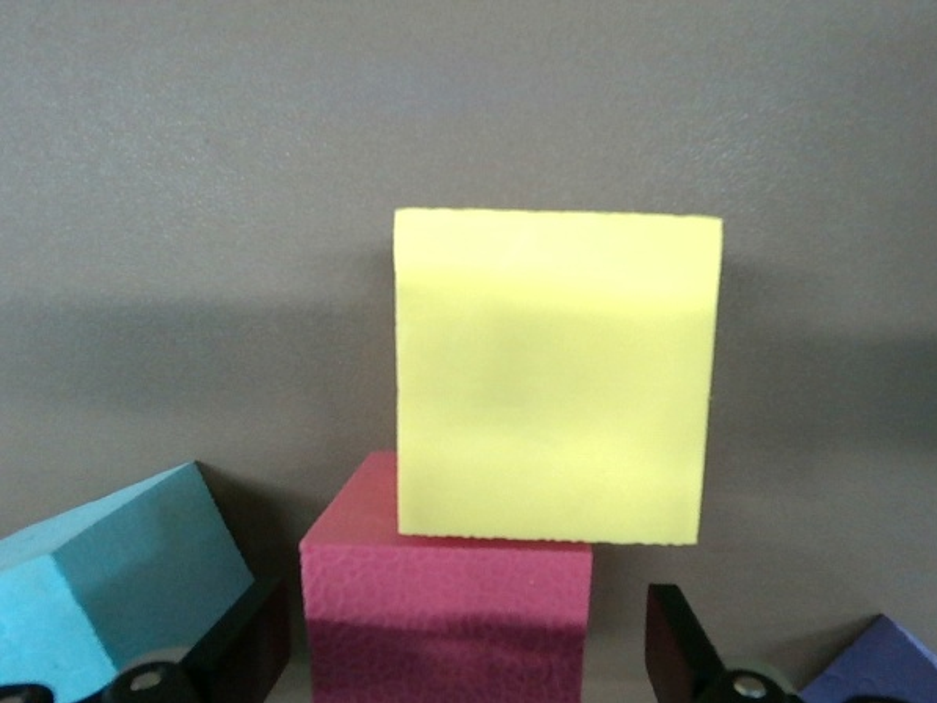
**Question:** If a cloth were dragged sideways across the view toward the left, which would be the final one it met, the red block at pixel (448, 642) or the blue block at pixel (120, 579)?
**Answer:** the blue block

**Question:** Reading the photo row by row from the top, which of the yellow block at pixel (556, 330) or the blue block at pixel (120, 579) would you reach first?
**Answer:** the yellow block

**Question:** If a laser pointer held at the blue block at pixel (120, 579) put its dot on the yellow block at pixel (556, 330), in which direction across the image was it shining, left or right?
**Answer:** right

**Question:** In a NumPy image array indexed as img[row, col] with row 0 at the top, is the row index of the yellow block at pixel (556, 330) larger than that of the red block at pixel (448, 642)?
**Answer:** no

